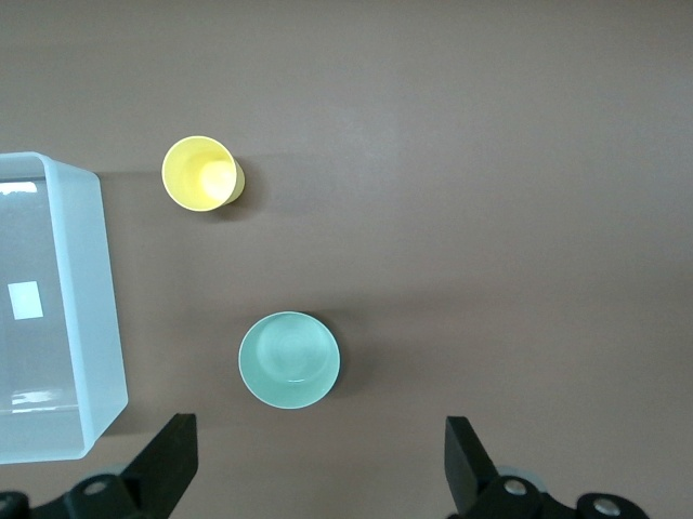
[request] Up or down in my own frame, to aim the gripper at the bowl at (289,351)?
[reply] Down.
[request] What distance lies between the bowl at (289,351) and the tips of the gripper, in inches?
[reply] ~15.4in.
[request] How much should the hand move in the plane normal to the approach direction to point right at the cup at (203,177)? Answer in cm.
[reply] 16.9cm left, 13.6cm up.
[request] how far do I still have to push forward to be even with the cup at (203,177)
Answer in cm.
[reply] ~35.7cm.
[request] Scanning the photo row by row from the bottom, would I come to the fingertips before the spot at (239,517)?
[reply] No.
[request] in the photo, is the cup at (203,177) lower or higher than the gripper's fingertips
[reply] Higher.
